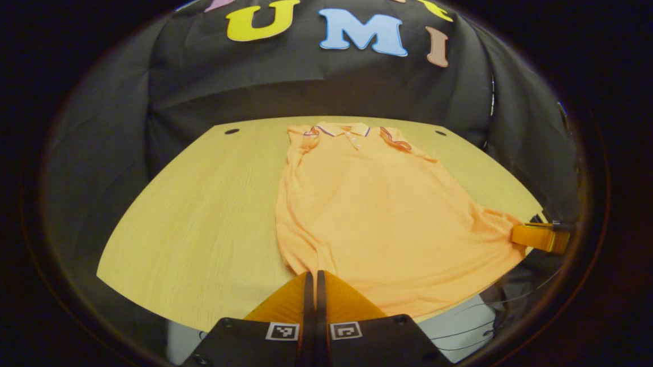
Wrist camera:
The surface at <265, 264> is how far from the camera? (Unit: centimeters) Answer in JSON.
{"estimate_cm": 18}
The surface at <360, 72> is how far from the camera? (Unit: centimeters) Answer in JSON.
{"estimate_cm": 63}
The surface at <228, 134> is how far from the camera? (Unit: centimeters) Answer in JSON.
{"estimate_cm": 58}
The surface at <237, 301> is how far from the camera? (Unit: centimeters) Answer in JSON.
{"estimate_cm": 13}
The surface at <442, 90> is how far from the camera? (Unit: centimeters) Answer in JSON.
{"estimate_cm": 67}
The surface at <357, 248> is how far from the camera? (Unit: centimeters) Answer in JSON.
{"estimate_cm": 21}
